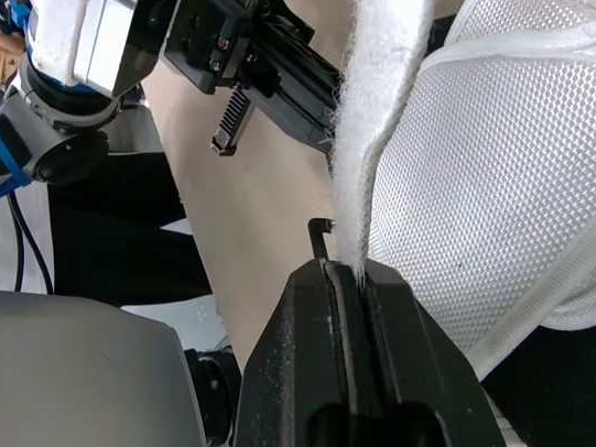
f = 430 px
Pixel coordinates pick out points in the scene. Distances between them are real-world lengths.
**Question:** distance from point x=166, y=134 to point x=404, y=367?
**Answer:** about 38.5 cm

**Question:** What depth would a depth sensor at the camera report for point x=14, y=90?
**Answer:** about 28.6 cm

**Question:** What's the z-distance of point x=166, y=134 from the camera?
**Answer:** about 40.3 cm

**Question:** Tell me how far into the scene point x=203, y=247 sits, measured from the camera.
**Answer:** about 35.0 cm

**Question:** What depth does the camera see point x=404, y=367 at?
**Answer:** about 6.0 cm

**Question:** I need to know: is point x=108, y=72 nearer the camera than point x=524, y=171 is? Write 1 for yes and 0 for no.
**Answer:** 0

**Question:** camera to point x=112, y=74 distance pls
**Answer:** about 15.4 cm

